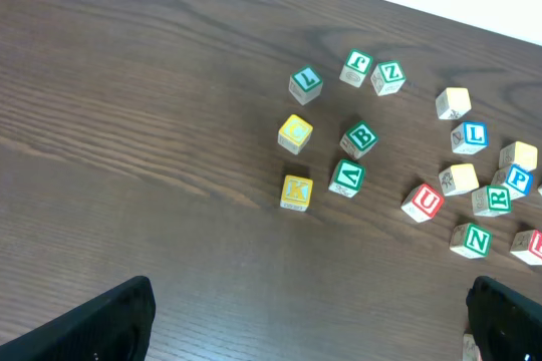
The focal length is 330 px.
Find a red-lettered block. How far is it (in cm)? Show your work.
Pixel: (532, 246)
Endpoints: (527, 262), (541, 232)
Span in the image = √((541 − 527)² + (262 − 232)²) = 33 px
True span ≈ 3.9 cm
Depth = focal length × true span / span in the image = 330 × 3.9 / 33 = 39.0 cm
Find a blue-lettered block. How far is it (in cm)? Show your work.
Pixel: (470, 139)
Endpoints: (469, 121), (469, 153)
Span in the image = 153 − 121 = 32 px
True span ≈ 4.0 cm
Depth = focal length × true span / span in the image = 330 × 4.0 / 32 = 41.2 cm
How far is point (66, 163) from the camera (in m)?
0.356
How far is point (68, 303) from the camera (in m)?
0.319
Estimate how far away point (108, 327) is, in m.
0.079
